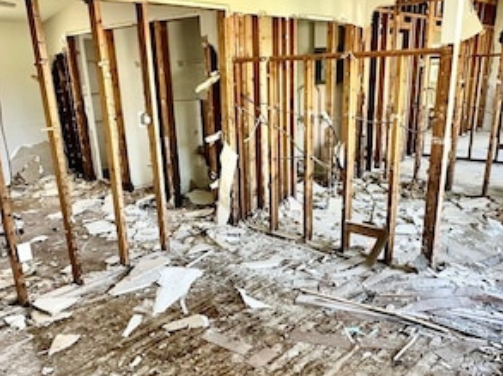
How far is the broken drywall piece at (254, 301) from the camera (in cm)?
325.4
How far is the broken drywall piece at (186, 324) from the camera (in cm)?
302.3
